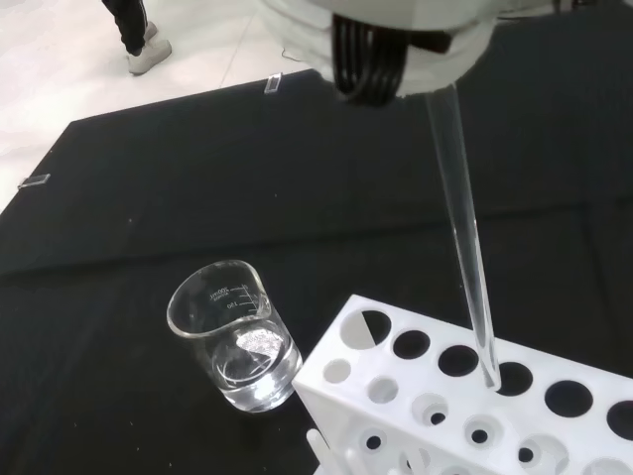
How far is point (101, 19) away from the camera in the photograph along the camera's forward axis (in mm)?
3803

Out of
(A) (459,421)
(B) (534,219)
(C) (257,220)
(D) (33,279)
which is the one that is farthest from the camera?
(D) (33,279)

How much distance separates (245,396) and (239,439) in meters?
0.033

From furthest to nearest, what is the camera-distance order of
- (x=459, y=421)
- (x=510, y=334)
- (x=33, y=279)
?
(x=33, y=279)
(x=510, y=334)
(x=459, y=421)

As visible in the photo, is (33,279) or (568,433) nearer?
(568,433)

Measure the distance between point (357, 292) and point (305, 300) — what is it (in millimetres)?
46

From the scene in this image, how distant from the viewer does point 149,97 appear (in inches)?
111.25

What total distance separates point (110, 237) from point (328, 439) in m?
0.398

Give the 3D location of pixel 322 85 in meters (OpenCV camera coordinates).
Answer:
(0.008, -0.198, 0.789)

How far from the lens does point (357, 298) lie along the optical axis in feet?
1.253

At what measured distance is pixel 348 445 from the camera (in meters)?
0.398

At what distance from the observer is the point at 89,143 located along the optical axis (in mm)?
882

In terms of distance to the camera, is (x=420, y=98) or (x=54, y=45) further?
(x=54, y=45)

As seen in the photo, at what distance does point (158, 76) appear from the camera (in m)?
2.977

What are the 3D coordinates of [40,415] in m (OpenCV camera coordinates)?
(-0.234, 0.151, 0.519)

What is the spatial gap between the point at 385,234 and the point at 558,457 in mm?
251

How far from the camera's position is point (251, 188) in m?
0.669

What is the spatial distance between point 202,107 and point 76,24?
3.517m

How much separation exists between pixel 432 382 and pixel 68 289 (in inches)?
17.69

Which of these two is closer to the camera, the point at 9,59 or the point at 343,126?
the point at 343,126

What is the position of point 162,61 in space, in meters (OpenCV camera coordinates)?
(-0.783, -0.894, 3.106)

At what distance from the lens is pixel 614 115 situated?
22.44 inches

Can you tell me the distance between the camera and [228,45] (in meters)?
3.003
